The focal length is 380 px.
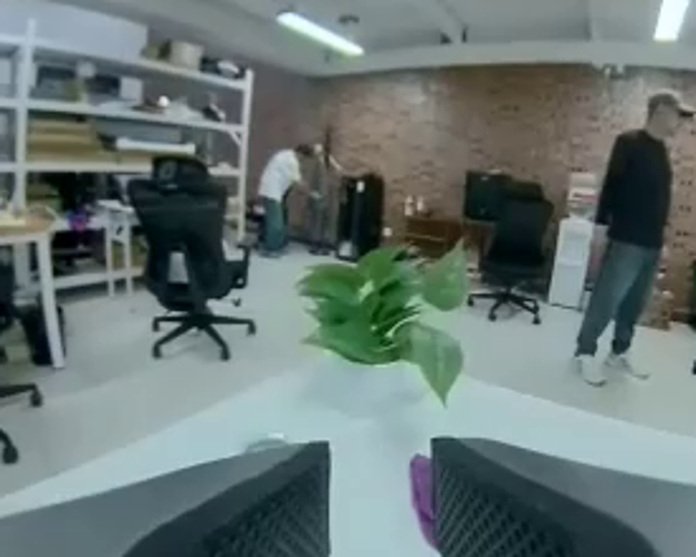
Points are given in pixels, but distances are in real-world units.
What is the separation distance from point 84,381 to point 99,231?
1.633m

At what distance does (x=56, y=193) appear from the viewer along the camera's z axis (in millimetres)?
2479

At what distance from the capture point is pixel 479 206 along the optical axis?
3.666 metres

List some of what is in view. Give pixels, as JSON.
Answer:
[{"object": "cloth", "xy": [418, 494]}]

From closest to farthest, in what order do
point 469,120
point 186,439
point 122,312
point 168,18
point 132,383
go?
point 186,439, point 132,383, point 122,312, point 168,18, point 469,120

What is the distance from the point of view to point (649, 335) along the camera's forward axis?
107.77 inches

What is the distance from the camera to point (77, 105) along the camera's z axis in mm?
2284

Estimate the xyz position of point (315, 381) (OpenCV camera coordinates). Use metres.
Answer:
(-0.048, 0.148, 0.547)

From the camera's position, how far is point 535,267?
10.366ft

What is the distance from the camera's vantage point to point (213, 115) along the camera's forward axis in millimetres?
3373

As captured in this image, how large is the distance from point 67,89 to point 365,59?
3.484m

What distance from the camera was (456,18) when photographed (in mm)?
3491

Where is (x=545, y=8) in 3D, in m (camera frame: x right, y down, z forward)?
(1.876, -2.601, 2.887)

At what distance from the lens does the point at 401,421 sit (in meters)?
0.465

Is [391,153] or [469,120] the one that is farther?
[391,153]

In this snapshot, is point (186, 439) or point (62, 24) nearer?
point (186, 439)

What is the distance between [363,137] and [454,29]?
1.768 meters

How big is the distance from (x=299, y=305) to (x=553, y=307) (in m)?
2.377
